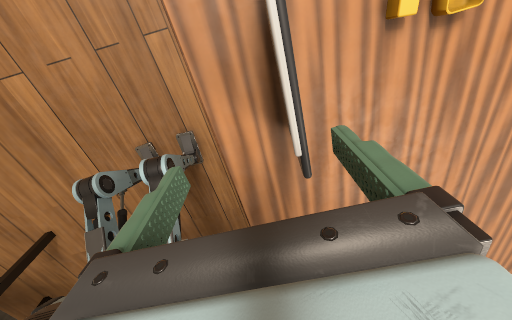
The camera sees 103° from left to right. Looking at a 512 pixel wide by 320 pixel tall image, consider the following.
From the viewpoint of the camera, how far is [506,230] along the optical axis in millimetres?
592

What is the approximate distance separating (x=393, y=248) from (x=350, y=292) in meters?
0.016

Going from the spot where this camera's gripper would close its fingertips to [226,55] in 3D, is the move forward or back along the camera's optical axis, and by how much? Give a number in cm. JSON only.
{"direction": "forward", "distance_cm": 14.7}

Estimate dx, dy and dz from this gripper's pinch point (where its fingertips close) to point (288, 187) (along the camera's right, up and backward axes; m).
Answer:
(0.067, -0.058, -0.275)

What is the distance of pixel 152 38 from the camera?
89.2cm

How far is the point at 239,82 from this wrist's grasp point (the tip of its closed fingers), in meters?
0.207

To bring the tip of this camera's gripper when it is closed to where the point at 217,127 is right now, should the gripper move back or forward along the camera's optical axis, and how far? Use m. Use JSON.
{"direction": "forward", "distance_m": 0.197}

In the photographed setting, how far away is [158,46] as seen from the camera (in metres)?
0.908

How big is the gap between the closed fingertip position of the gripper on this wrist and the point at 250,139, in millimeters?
217

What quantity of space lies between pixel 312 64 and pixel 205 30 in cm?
16.4

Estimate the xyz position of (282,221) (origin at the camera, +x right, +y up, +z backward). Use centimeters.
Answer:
(0.8, -1.9, -6.5)

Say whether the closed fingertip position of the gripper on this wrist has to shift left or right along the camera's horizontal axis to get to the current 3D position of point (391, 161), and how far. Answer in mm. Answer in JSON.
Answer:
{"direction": "right", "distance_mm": 62}

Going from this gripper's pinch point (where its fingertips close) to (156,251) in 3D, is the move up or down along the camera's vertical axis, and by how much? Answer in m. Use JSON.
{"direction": "down", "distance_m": 0.031}

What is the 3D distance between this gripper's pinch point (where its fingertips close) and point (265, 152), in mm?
231

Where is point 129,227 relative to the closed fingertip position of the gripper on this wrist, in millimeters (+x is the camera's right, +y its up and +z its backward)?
(-63, -35, 49)

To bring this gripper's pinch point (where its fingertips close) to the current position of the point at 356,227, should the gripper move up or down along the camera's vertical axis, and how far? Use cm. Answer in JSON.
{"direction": "down", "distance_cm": 1.9}

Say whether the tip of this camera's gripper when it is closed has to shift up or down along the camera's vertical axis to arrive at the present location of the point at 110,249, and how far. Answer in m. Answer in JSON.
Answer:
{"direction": "down", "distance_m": 0.041}

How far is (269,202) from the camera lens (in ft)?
1.445

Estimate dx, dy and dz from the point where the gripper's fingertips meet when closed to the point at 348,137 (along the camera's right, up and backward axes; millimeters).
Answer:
(55, 13, 30)

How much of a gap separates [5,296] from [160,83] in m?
2.045
